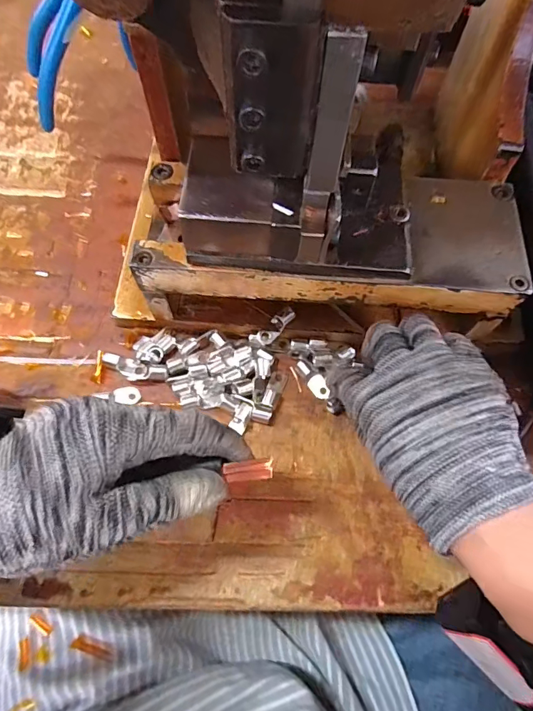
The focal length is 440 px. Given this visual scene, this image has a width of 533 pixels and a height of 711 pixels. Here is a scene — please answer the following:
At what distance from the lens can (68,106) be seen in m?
0.431

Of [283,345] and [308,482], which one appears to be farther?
[283,345]

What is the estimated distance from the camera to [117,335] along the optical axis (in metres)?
0.335

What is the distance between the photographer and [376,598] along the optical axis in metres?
0.267

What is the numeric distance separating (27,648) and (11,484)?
0.870 feet

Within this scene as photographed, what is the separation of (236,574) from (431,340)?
0.604 ft

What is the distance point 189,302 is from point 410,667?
0.397m

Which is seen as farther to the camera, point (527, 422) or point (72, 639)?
point (72, 639)

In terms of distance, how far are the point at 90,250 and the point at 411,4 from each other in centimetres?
30.4

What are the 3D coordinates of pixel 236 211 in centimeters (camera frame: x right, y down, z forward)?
(-1.6, -7.4, 22.6)

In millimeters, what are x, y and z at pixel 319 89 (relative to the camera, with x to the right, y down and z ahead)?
(19, -95, 155)

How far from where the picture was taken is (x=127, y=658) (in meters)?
0.349

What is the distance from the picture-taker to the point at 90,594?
26.7 cm

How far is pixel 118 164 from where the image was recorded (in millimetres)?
408

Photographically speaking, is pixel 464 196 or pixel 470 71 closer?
pixel 464 196

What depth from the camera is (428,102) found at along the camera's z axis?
0.419 m

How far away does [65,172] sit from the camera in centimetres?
40.0

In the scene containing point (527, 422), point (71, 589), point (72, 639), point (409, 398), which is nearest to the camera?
point (409, 398)

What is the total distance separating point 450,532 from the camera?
0.685ft

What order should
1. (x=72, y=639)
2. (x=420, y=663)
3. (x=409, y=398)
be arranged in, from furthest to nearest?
1. (x=420, y=663)
2. (x=72, y=639)
3. (x=409, y=398)

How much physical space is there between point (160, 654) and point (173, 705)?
36 mm

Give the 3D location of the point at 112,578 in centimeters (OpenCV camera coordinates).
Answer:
(-9.4, 13.7, 26.8)

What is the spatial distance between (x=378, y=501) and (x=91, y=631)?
254mm
